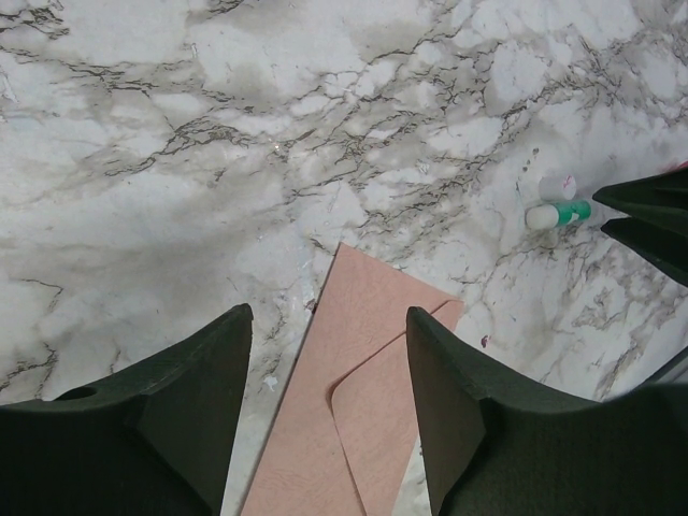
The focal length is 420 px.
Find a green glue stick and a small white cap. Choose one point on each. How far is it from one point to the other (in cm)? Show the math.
Green glue stick: at (557, 214), depth ≈ 32.6 cm
Small white cap: at (555, 188), depth ≈ 33.0 cm
Gap in the image plane ≈ 2.1 cm
Depth gap = 33.0 − 32.6 = 0.4 cm
Straight-line distance = √(gap in the image plane² + depth gap²) = √(2.1² + 0.4²) = 2.1 cm
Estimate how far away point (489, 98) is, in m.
0.302
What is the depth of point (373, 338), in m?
0.260
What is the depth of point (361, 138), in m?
0.246
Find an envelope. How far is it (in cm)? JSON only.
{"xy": [338, 450], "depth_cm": 25.4}
